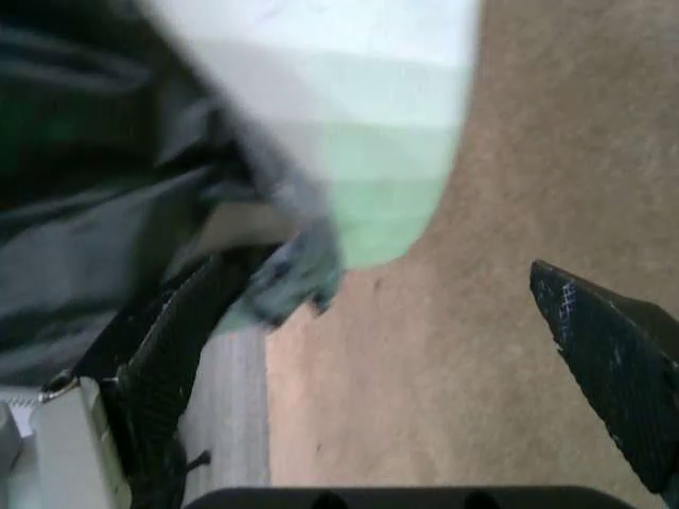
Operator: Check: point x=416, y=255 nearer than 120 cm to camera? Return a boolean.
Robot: True
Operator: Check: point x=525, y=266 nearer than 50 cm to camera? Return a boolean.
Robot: True
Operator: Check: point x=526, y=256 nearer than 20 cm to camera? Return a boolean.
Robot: False
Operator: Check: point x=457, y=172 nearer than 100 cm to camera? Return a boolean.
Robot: True
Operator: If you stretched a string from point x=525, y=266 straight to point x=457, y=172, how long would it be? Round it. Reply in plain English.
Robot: Roughly 14 cm in a straight line.
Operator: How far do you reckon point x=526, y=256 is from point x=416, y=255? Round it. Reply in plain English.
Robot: I'd say 15 cm.
